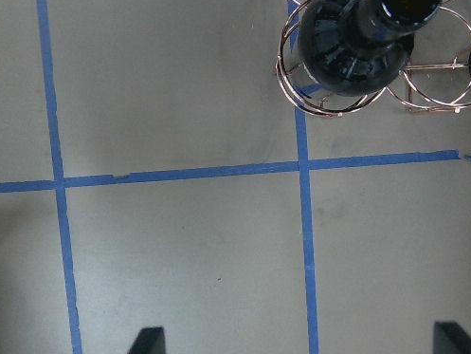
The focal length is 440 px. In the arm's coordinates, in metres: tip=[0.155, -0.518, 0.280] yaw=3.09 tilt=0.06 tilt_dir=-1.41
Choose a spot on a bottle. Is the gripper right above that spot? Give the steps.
Bottle: at (354, 38)
Going straight down, the gripper lands at: (280, 221)
Error right in the picture: about 0.036 m
Error up in the picture: about 0.126 m
Picture right, in the arm's axes = (cos(yaw), sin(yaw)) = (cos(3.09), sin(3.09)) = (-0.999, 0.052)
Picture up, in the arm's axes = (-sin(yaw), cos(yaw)) = (-0.052, -0.999)
Move = error right * picture right + error up * picture up = 0.036 * (-0.999, 0.052) + 0.126 * (-0.052, -0.999) = (-0.043, -0.124) m
Goal = tip + move = (0.155, -0.518) + (-0.043, -0.124) = (0.112, -0.642) m
Distance to move = sqrt((-0.043)^2 + (-0.124)^2) = 0.131 m
Lined up (within 0.02 m)? 0.131 >= 0.02, so no
